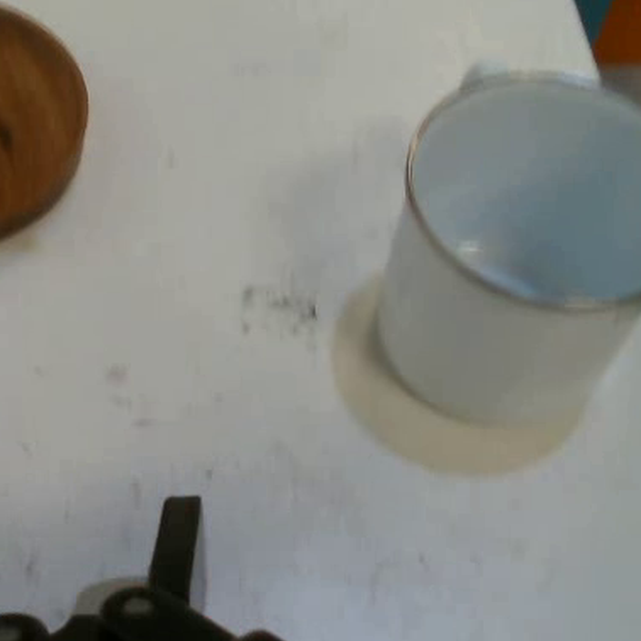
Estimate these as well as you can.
1. Whats the length of the white enamel mug
(Unit: cm)
13.9 centimeters
2. Teleop here, how wide is the white enamel mug so I can set the jaws? (Unit: cm)
9.1 centimeters
